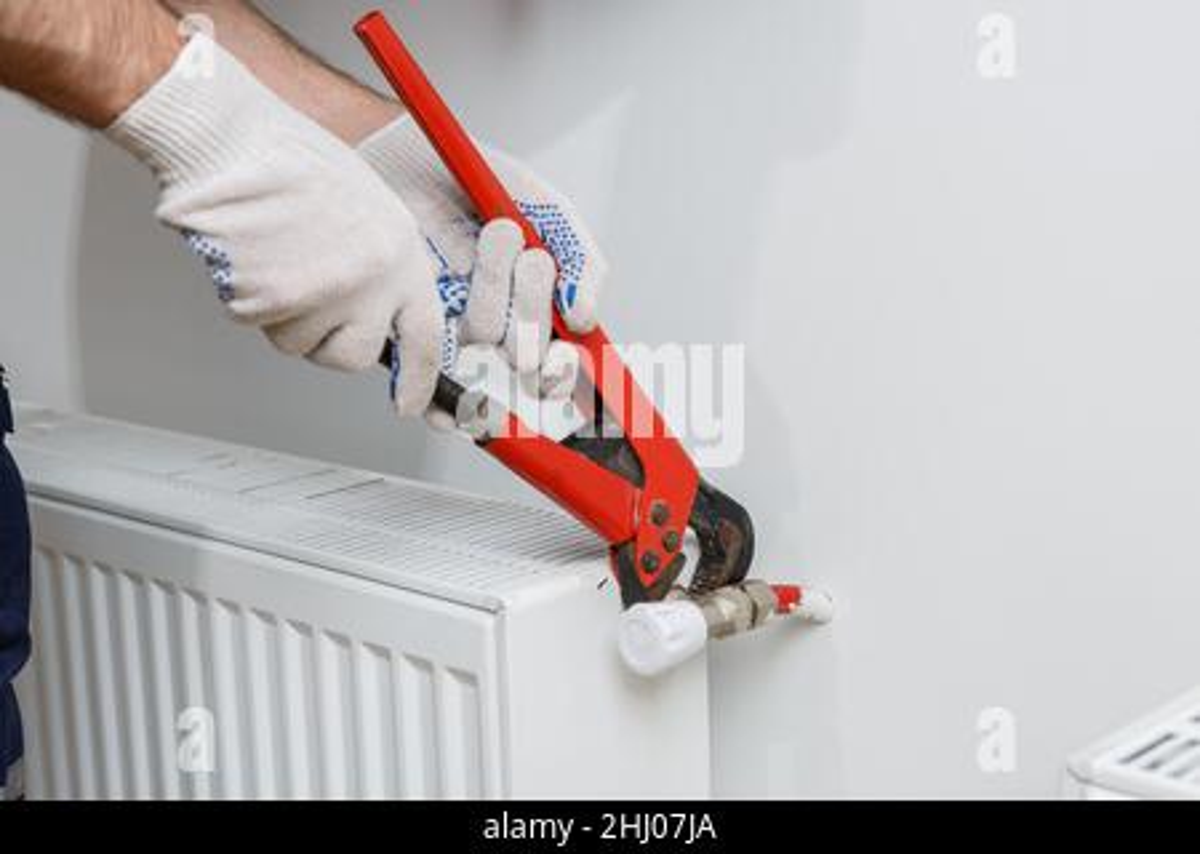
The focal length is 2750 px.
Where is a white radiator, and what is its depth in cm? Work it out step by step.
Location: (324, 633)
Endpoints: (36, 575), (702, 713)
Apparent span = sqrt((702 - 36)**2 + (713 - 575)**2) = 680 px
Actual span ~ 33.6 cm
Distance from the camera = focal length * actual span / apparent span = 2750 * 33.6 / 680 = 135.9 cm
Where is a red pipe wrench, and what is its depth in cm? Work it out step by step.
Location: (590, 460)
Endpoints: (356, 28), (697, 593)
Apparent span = sqrt((697 - 356)**2 + (593 - 28)**2) = 660 px
Actual span ~ 30.6 cm
Distance from the camera = focal length * actual span / apparent span = 2750 * 30.6 / 660 = 127.5 cm
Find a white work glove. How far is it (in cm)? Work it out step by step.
Location: (289, 222)
Endpoints: (158, 84), (436, 380)
Apparent span = sqrt((436 - 158)**2 + (380 - 84)**2) = 406 px
Actual span ~ 17.3 cm
Distance from the camera = focal length * actual span / apparent span = 2750 * 17.3 / 406 = 117.2 cm
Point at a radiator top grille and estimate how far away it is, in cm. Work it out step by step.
Location: (308, 508)
Endpoints: (14, 444), (606, 572)
Apparent span = sqrt((606 - 14)**2 + (572 - 444)**2) = 606 px
Actual span ~ 30.8 cm
Distance from the camera = focal length * actual span / apparent span = 2750 * 30.8 / 606 = 139.8 cm
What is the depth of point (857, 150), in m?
1.278
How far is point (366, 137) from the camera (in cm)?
131.8
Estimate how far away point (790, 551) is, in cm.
135.4
